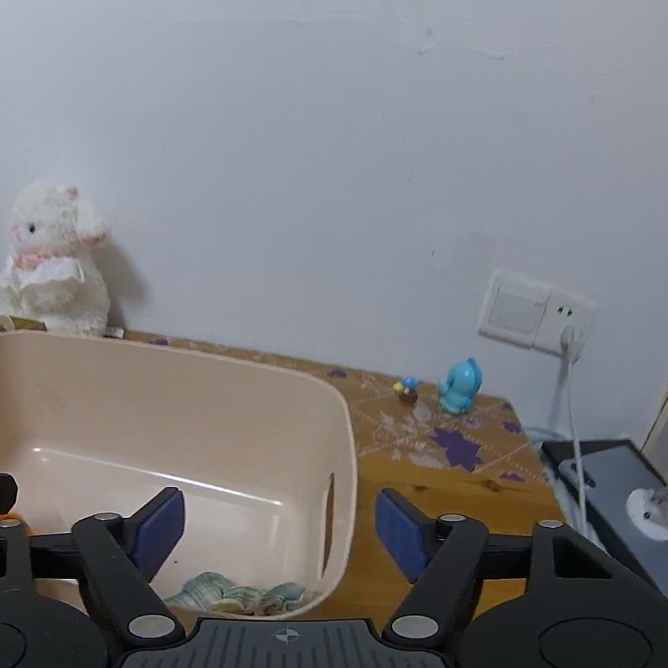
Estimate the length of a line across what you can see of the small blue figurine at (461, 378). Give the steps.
Actual size: about 7.4 cm
Edge pixels: (448, 412), (470, 357)
Size in pixels = sqrt((470 - 448)^2 + (412 - 357)^2) = 59 px
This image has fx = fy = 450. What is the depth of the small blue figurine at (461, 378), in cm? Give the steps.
Depth = focal length * actual size / size in pixels = 450 * 7.4 / 59 = 56.4 cm
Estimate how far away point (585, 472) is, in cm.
50.5
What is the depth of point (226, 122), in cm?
47.3
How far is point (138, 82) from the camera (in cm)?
45.1
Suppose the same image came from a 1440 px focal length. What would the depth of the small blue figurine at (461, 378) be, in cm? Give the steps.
Depth = focal length * actual size / size in pixels = 1440 * 7.4 / 59 = 180.6 cm
